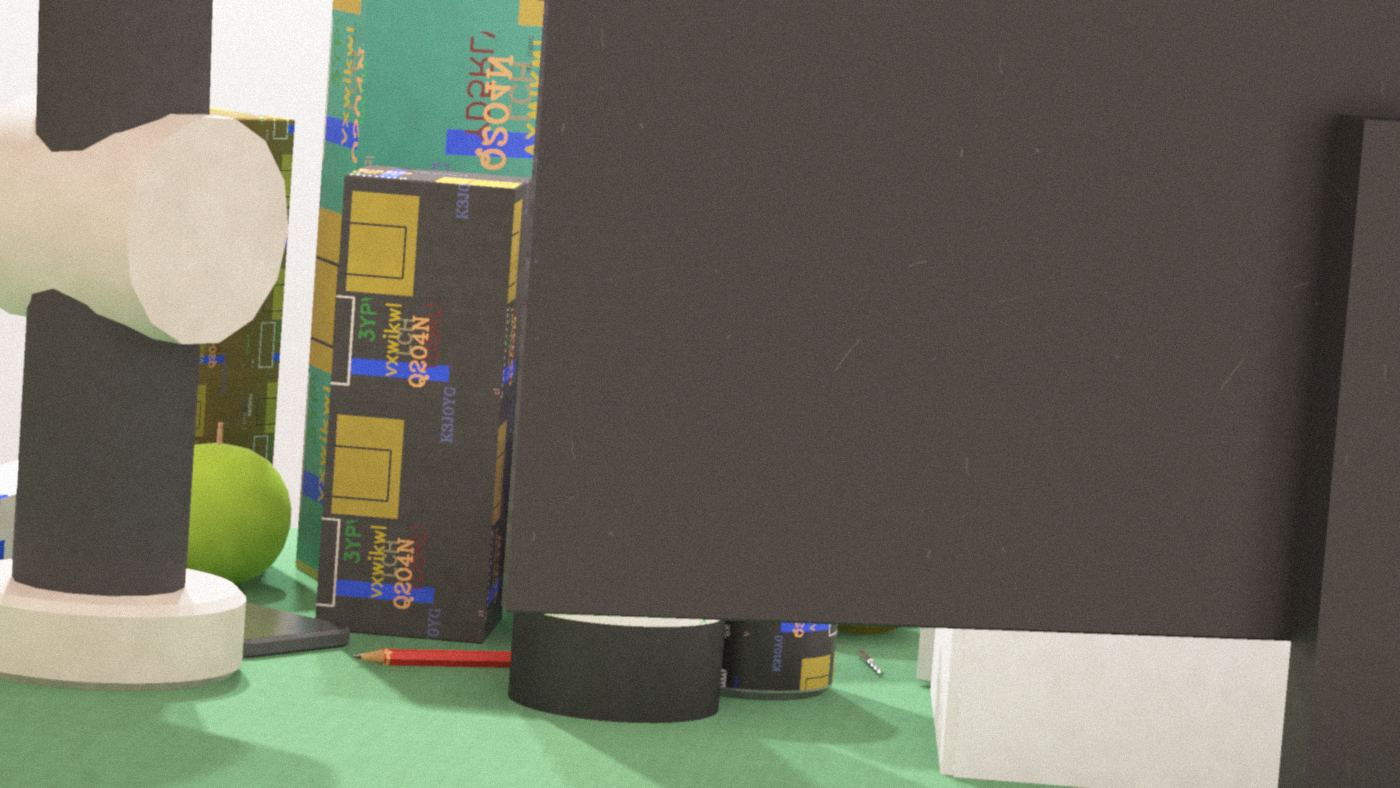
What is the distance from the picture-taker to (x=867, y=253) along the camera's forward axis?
156.1cm

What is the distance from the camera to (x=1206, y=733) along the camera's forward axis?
181.3 centimetres

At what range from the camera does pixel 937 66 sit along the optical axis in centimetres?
155.8

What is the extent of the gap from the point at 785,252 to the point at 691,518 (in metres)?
0.10

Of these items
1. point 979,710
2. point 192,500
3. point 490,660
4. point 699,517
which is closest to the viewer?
point 699,517

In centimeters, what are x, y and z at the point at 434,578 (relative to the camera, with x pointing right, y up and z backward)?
(-11.7, -8.1, -203.3)

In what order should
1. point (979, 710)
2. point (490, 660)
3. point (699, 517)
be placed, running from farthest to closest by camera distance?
point (490, 660)
point (979, 710)
point (699, 517)

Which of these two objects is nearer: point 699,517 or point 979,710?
point 699,517

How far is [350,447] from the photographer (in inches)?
79.89

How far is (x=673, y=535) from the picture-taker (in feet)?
5.11

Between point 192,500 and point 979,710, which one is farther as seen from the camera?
point 192,500

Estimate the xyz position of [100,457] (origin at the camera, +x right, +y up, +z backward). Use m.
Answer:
(-0.243, -0.026, -1.873)

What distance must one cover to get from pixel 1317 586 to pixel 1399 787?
7.7 cm

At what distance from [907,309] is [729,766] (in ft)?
0.99

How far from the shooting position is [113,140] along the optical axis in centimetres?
185.3

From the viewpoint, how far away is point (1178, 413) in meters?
1.59

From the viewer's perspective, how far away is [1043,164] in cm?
157.0

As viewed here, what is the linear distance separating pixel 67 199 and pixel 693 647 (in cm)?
31.2

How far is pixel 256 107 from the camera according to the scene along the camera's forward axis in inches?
105.29

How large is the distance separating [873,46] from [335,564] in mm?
565

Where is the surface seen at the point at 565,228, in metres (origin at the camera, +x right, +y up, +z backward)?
(-0.045, 0.055, -1.537)

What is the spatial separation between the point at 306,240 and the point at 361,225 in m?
0.67
